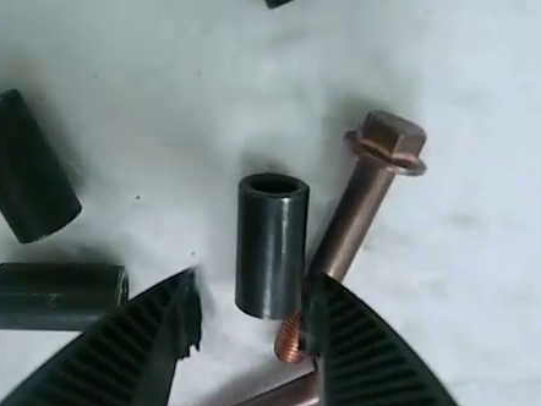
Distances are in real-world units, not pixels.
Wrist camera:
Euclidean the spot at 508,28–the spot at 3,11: 124 mm
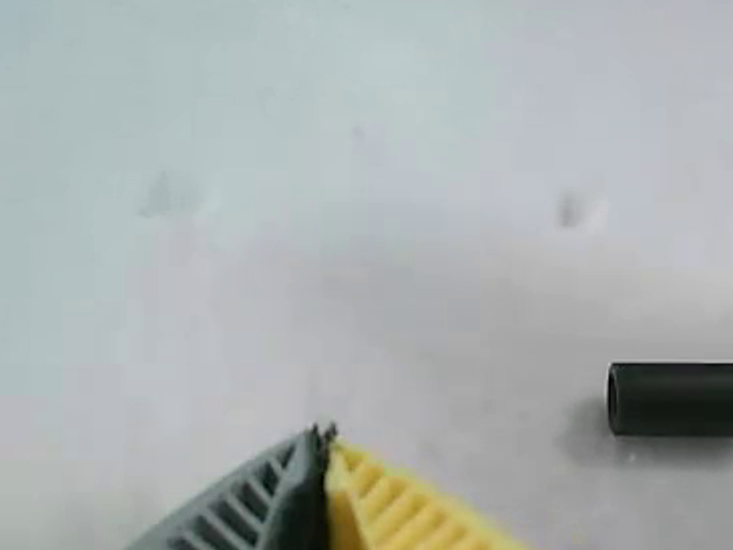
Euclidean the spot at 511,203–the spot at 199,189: 114 mm
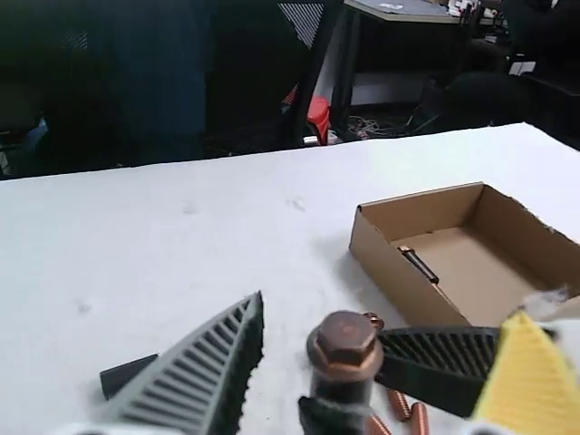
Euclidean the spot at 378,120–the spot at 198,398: 2261 mm
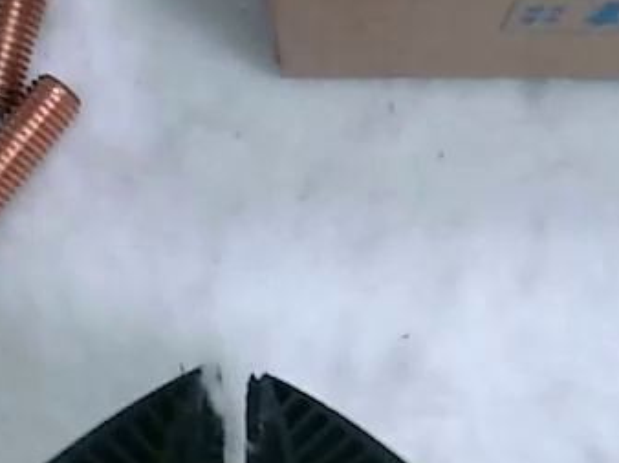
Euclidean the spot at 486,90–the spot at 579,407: 68 mm
